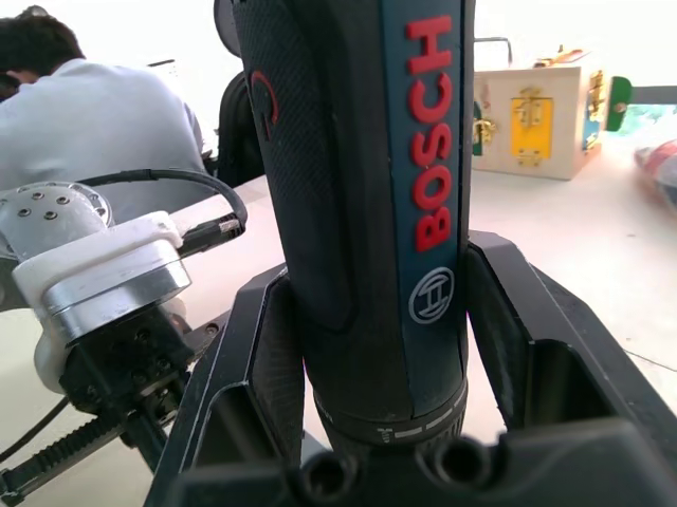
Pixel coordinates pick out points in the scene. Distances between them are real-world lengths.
A straight line from the spot at pixel (257, 20) to the spot at pixel (365, 311) would be 49 mm long.
From the lens, the spot at pixel (257, 20) is about 60 mm away.
The depth of the spot at pixel (365, 311) is 72 mm.
Seen from the camera, the spot at pixel (77, 282) lies at a depth of 129 mm.
In camera coordinates, the spot at pixel (294, 374) has a depth of 82 mm.
In the real scene, the spot at pixel (357, 176) and the spot at pixel (44, 320) are separated by 128 mm, point to point.
The real-world distance between the spot at pixel (294, 374) and the spot at pixel (499, 141) is approximately 519 mm.
